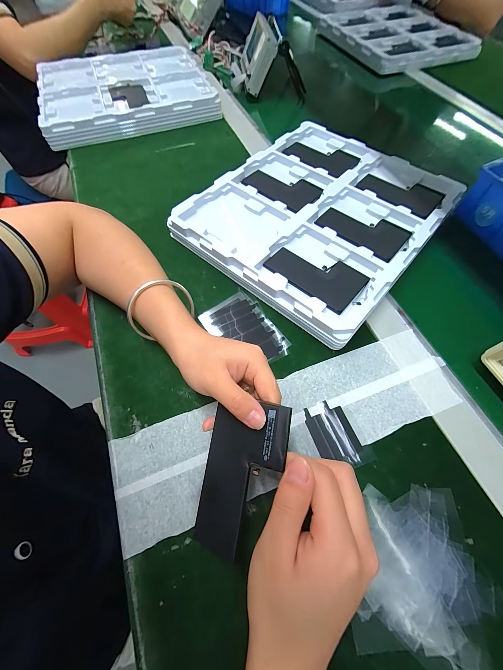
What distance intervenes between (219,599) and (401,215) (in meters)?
0.452

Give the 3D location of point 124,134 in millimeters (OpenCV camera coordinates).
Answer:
(-237, -370, 470)

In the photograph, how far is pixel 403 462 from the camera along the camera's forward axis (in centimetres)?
21.6

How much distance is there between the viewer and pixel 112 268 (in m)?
0.248

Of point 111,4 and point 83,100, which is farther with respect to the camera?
point 111,4

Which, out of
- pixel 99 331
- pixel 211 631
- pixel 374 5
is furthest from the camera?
pixel 374 5

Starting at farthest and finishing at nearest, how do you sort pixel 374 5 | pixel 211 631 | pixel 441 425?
pixel 374 5
pixel 441 425
pixel 211 631

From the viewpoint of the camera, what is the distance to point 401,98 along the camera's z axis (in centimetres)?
80.7

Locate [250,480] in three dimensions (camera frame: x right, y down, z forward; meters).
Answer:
(-0.001, 0.131, 0.210)

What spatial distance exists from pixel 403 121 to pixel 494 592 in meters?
1.226

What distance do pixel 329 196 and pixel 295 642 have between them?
1.390 ft

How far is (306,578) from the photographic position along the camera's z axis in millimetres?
113

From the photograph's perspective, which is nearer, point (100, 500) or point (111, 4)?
point (100, 500)

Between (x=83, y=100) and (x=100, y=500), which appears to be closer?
(x=100, y=500)

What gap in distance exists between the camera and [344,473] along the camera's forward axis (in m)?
0.155

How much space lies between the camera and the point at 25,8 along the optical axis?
93.6cm

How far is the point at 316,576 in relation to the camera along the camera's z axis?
11.3cm

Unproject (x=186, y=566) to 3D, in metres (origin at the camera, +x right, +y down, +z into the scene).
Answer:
(-0.051, 0.184, 0.183)

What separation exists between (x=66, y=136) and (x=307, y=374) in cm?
58.0

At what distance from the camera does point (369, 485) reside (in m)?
0.207

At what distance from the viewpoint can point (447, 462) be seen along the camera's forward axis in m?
0.215

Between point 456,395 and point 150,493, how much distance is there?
0.309 metres
